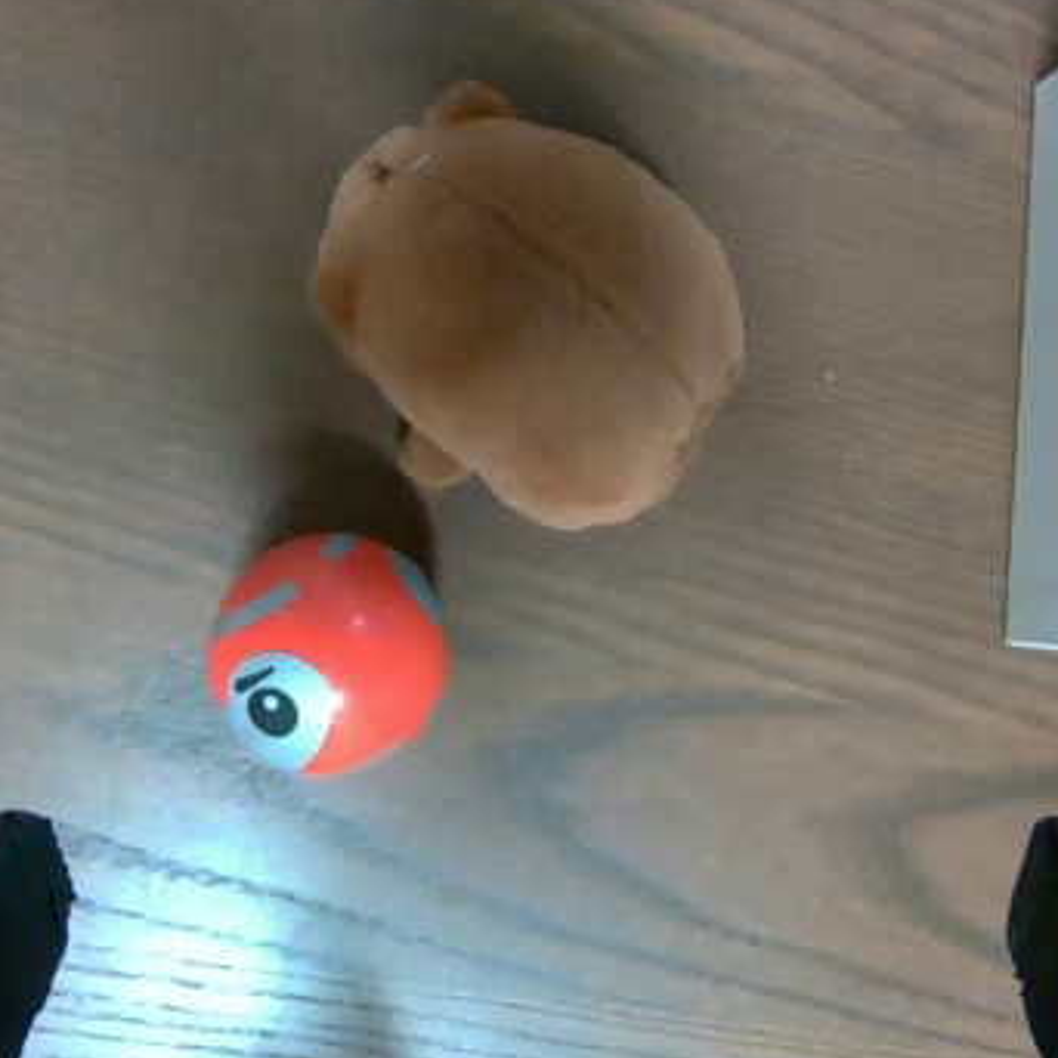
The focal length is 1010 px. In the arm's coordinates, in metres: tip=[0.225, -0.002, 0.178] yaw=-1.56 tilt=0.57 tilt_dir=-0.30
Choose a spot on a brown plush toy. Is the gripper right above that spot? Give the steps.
Brown plush toy: at (527, 292)
Going straight down, the gripper lands at: (404, 709)
Offset right in the image ≈ 0.022 m
Offset up in the image ≈ 0.092 m
Image right, in the arm's axes = (cos(yaw), sin(yaw)) = (cos(-1.56), sin(-1.56)) = (0.011, -1.000)
Image up, in the arm's axes = (-sin(yaw), cos(yaw)) = (1.000, 0.011)
Move = offset right × image right + offset up × image up = 0.022 × (0.011, -1.000) + 0.092 × (1.000, 0.011) = (0.092, -0.021) m
Goal = tip + move = (0.225, -0.002) + (0.092, -0.021) = (0.317, -0.023) m
Length of the move = √(0.092² + (-0.021)²) = 0.094 m
Lined up (within 0.02 m)? 0.094 ≥ 0.02, so no
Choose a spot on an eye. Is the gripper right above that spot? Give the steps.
Eye: at (286, 700)
Going straight down, the gripper lands at: (404, 709)
Offset right in the image ≈ -0.027 m
Offset up in the image ≈ 0.003 m
Image right, in the arm's axes = (cos(yaw), sin(yaw)) = (cos(-1.56), sin(-1.56)) = (0.011, -1.000)
Image up, in the arm's axes = (-sin(yaw), cos(yaw)) = (1.000, 0.011)
Move = offset right × image right + offset up × image up = -0.027 × (0.011, -1.000) + 0.003 × (1.000, 0.011) = (0.003, 0.027) m
Goal = tip + move = (0.225, -0.002) + (0.003, 0.027) = (0.228, 0.025) m
Length of the move = √(0.003² + 0.027²) = 0.027 m
Lined up (within 0.02 m)? 0.027 ≥ 0.02, so no
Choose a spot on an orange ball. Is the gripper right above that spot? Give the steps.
Orange ball: at (326, 654)
Going straight down, the gripper lands at: (404, 709)
Offset right in the image ≈ -0.018 m
Offset up in the image ≈ 0.013 m
Image right, in the arm's axes = (cos(yaw), sin(yaw)) = (cos(-1.56), sin(-1.56)) = (0.011, -1.000)
Image up, in the arm's axes = (-sin(yaw), cos(yaw)) = (1.000, 0.011)
Move = offset right × image right + offset up × image up = -0.018 × (0.011, -1.000) + 0.013 × (1.000, 0.011) = (0.013, 0.018) m
Goal = tip + move = (0.225, -0.002) + (0.013, 0.018) = (0.238, 0.016) m
Length of the move = √(0.013² + 0.018²) = 0.022 m
Lined up (within 0.02 m)? 0.022 ≥ 0.02, so no
